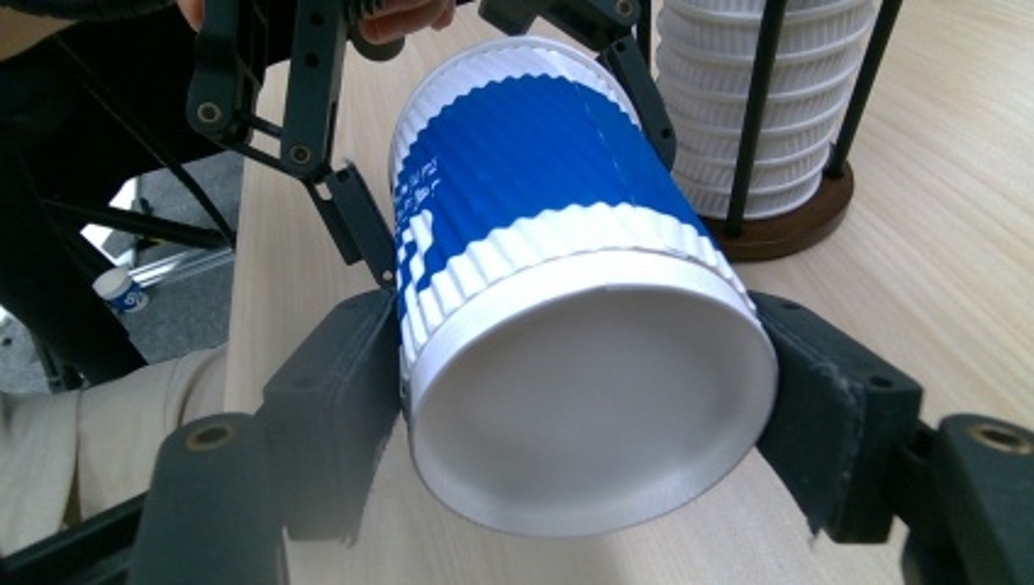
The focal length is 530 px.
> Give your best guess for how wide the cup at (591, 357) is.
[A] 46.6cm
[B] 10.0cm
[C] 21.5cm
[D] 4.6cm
[D] 4.6cm
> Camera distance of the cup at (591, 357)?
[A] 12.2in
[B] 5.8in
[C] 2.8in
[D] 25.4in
[C] 2.8in
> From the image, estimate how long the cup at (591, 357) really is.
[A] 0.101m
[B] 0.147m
[A] 0.101m
